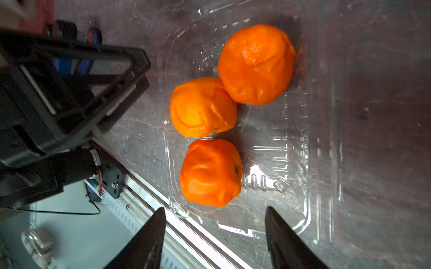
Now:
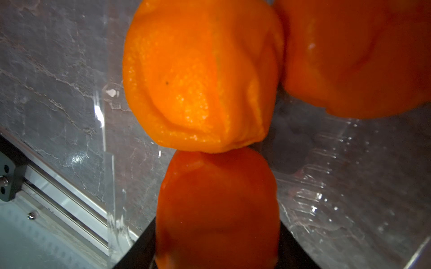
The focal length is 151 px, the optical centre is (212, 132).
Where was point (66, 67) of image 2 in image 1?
[145, 115]
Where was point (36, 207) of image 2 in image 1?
[129, 201]
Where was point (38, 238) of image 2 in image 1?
[129, 225]
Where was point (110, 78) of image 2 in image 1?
[164, 115]
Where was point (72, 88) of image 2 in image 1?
[148, 125]
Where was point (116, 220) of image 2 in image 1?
[172, 202]
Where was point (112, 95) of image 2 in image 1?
[165, 123]
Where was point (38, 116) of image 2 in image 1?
[132, 144]
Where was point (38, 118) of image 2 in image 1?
[132, 145]
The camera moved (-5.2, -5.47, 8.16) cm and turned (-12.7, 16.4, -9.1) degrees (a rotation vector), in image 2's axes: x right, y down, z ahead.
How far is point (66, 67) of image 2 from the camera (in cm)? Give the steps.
Same point in image 1: (145, 115)
Lens distortion: small
Without the rotation = (145, 115) rotated by (12.7, -16.4, 9.1) degrees = (84, 54)
Shift in x = 84 − 66 = 18 px
Pixels from centre = 84 − 212 = -128 px
Depth = (focal length × move right − pixels from centre × move ahead) ÷ shift = (151 × (-5.2) − (-128) × 8.16) ÷ 18 = (-785.2 − (-1044.48)) ÷ 18 = 259.28 ÷ 18 = 14.4 cm
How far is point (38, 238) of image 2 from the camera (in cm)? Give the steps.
Same point in image 1: (129, 225)
Lens distortion: small, but non-square pixels can throw off triangulation
Depth ≈ 20.4 cm
